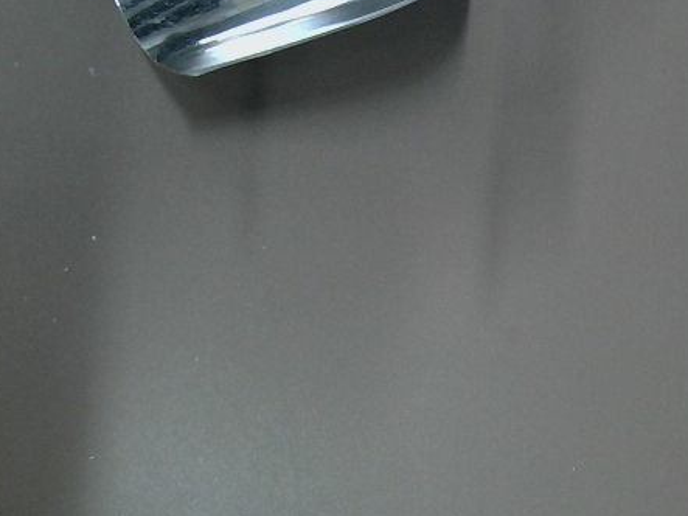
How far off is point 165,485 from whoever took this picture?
288 mm
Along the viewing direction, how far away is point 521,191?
296 mm
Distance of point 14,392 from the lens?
279 mm
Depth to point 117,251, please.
280 mm
